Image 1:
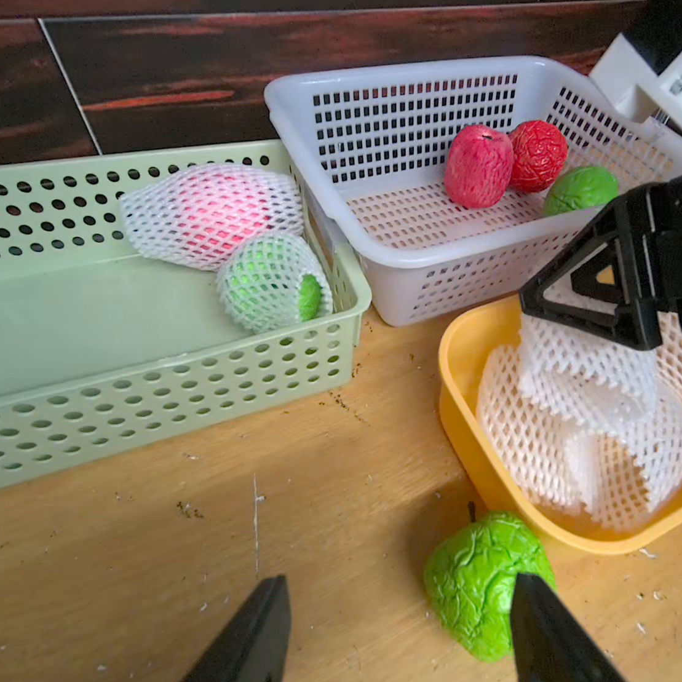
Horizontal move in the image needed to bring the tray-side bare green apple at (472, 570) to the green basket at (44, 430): left.
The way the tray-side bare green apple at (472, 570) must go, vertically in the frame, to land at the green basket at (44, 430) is up.
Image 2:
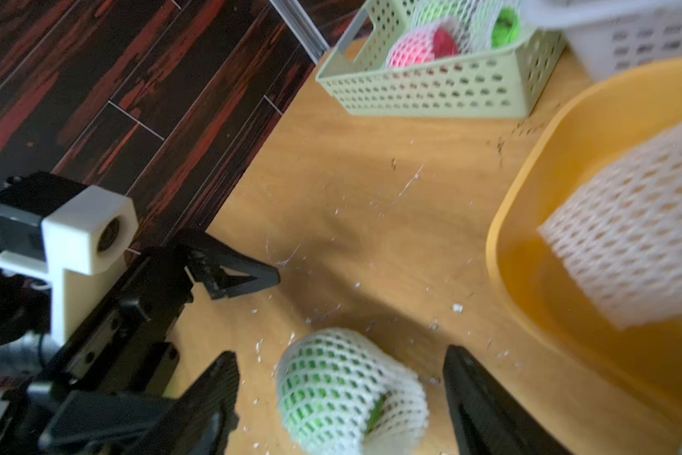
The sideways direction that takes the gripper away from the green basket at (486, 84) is left.
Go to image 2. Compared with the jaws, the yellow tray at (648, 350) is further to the right in the image.
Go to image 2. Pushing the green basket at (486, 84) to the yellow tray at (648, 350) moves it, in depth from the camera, closer
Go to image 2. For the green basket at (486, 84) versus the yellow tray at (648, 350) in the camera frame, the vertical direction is up.
